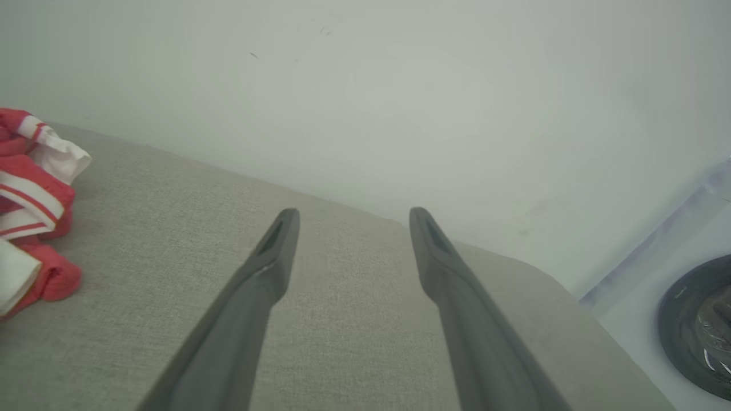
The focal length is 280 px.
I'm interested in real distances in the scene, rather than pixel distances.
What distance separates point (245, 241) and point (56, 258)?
15.4 cm

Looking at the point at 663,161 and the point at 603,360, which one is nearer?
the point at 603,360

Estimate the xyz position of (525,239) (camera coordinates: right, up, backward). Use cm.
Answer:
(50.9, -13.4, -86.3)

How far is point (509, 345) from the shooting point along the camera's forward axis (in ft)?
0.186

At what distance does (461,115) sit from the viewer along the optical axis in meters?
0.640

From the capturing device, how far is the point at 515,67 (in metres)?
0.608

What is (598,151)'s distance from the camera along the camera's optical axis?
75.4cm

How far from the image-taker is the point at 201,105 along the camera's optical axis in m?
0.543

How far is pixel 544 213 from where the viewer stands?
0.827 m

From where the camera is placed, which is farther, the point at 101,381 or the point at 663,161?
the point at 663,161

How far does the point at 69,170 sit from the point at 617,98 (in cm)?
104.9

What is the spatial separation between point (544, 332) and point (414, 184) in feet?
1.318

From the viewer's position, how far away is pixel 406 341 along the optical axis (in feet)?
0.954

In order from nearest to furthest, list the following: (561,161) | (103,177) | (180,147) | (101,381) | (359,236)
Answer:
(101,381)
(103,177)
(359,236)
(180,147)
(561,161)

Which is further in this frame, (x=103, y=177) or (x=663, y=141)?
(x=663, y=141)

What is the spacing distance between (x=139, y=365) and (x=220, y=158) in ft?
1.598

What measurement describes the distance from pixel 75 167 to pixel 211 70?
34.5cm

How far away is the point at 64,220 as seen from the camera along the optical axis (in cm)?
22.1

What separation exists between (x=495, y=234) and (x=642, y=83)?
542 mm

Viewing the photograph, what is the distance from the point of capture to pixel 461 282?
0.072m

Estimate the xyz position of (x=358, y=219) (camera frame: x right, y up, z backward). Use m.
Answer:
(-0.008, -0.039, -0.476)

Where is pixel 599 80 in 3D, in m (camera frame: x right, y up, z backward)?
(0.578, 0.285, -0.654)

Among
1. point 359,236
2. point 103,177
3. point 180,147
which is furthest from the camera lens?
point 180,147
